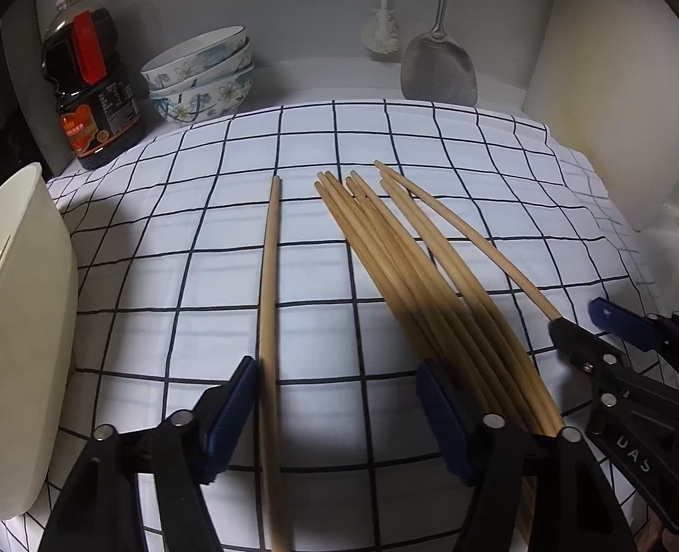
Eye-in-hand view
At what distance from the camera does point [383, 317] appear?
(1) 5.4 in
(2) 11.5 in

(1) 5.4 in

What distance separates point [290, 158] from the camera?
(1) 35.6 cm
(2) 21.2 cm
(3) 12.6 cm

(2) 21.2 cm

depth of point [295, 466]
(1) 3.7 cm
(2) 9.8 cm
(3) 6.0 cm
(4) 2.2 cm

(2) 9.8 cm

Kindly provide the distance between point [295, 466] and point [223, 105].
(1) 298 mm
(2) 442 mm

(1) 298 mm

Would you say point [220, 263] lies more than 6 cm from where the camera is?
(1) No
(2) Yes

(2) Yes

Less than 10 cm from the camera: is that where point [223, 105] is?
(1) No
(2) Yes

(1) No

